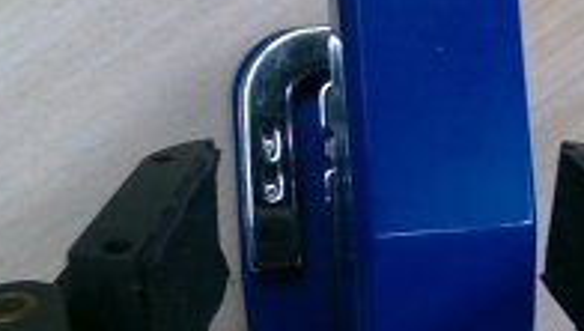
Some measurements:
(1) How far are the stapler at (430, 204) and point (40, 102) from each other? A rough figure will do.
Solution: approx. 9 cm
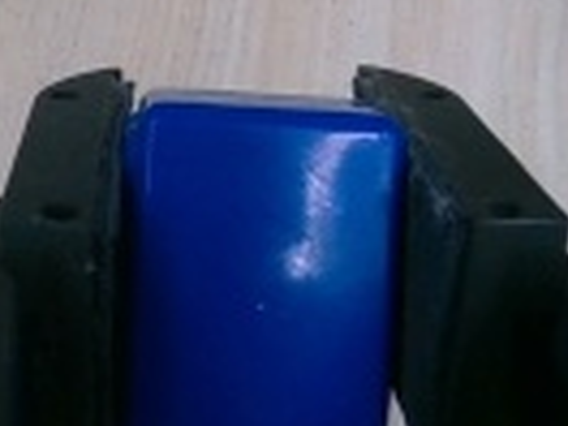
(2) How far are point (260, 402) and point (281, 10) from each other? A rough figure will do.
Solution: approx. 12 cm
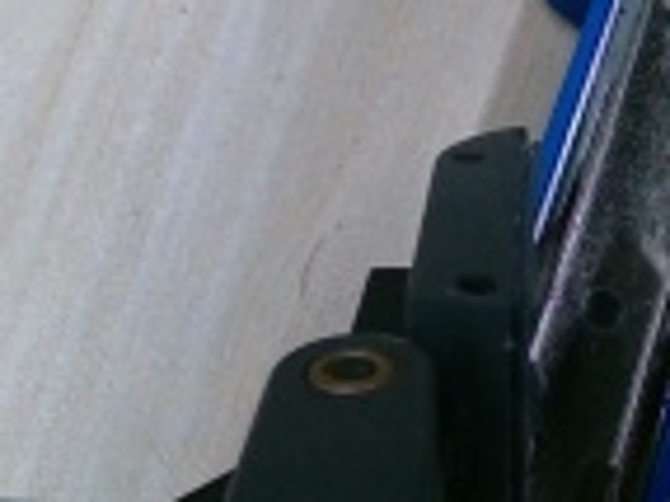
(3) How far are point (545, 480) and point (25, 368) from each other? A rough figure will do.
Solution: approx. 9 cm
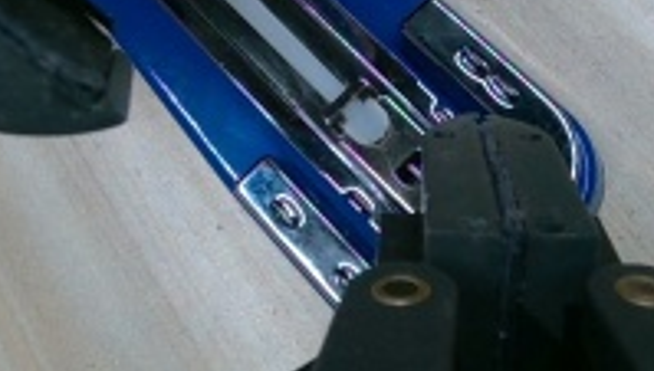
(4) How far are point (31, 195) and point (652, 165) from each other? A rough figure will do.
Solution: approx. 13 cm
